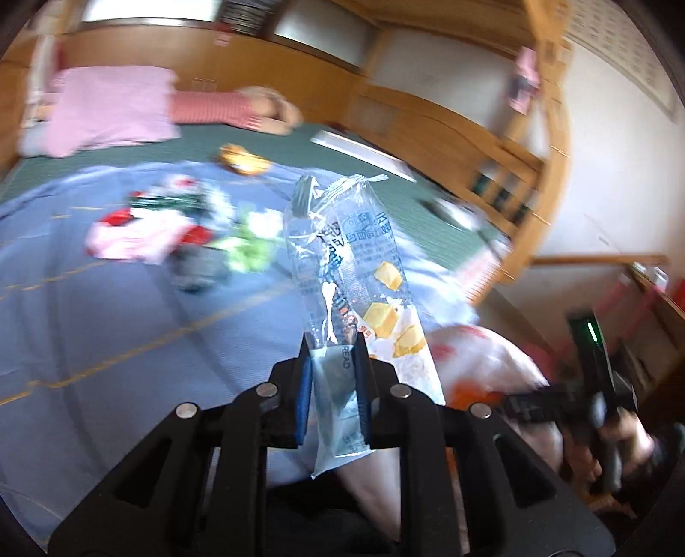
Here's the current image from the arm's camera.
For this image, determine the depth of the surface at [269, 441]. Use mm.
65 millimetres
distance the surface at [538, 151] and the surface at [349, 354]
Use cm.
150.9 centimetres
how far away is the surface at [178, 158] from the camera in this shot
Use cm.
55.3 centimetres
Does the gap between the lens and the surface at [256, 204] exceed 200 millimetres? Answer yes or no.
yes
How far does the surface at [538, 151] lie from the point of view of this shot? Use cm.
93.7 centimetres
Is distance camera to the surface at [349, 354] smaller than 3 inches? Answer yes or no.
no
